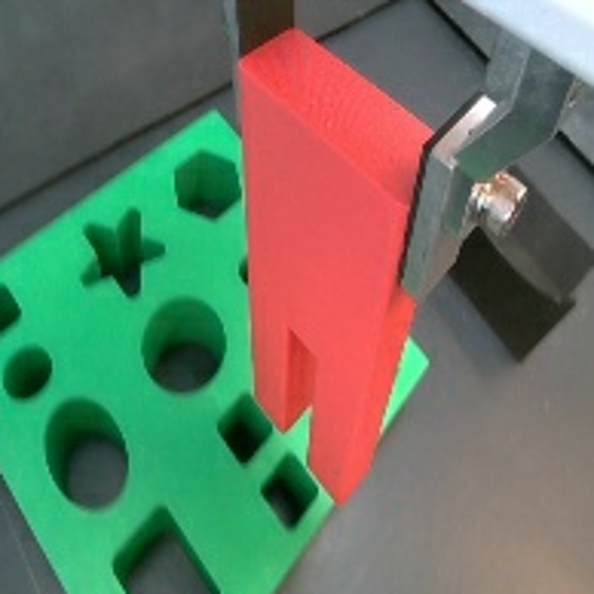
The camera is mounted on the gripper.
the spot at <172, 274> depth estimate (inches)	12.9
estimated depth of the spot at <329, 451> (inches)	8.7
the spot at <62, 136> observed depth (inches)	15.6
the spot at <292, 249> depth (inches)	6.5
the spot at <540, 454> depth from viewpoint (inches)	14.8
